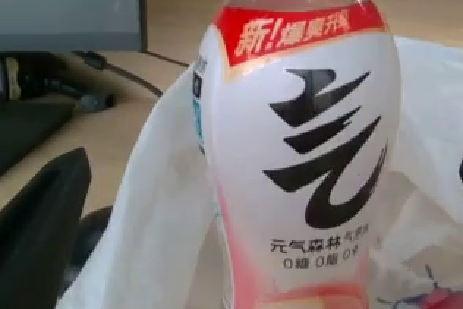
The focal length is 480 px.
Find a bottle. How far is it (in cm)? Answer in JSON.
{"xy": [296, 69], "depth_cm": 12.7}
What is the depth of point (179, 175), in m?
0.25
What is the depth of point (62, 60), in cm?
61.3
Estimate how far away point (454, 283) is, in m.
0.28
